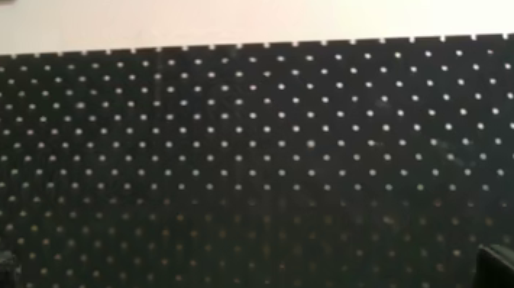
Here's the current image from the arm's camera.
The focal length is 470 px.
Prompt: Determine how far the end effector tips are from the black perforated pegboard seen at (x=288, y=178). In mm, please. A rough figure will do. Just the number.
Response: 307

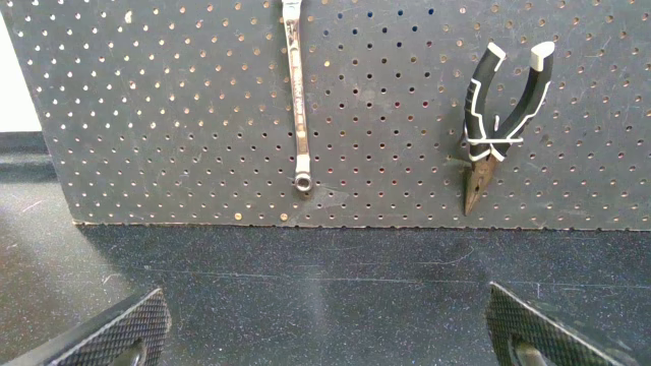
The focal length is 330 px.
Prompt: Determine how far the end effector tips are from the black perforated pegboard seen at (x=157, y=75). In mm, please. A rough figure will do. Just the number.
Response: 311

